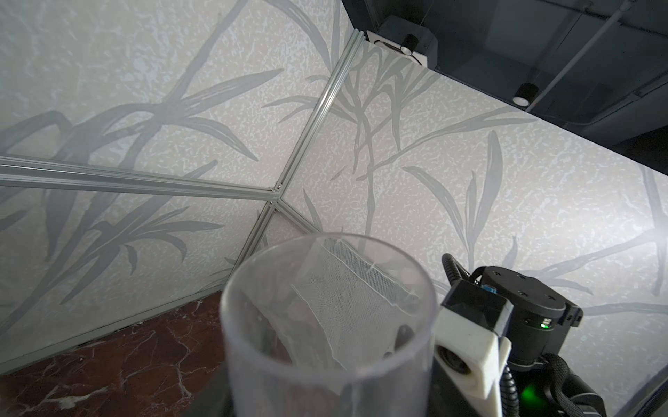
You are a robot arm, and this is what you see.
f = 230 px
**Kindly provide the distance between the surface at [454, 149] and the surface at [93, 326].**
About 100.5 centimetres

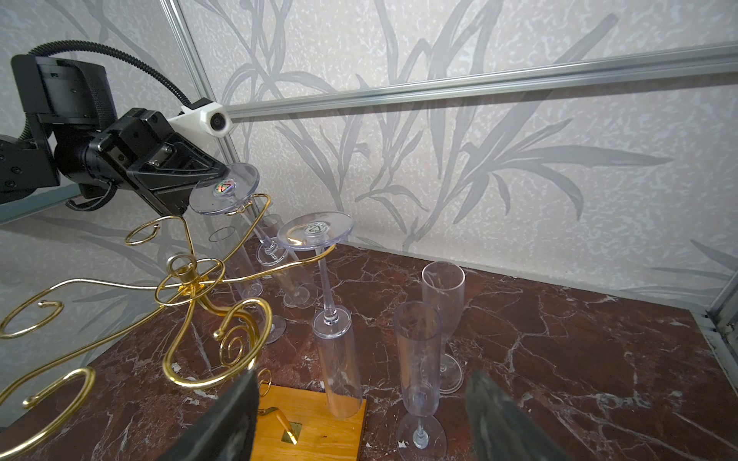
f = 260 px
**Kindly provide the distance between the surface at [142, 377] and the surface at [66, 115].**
About 50.4 centimetres

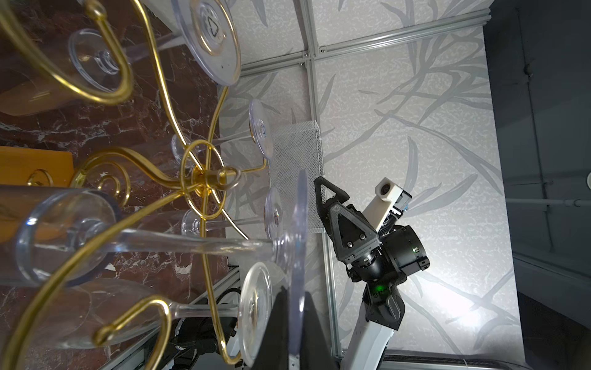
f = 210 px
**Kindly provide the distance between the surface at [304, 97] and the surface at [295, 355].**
About 82.4 centimetres

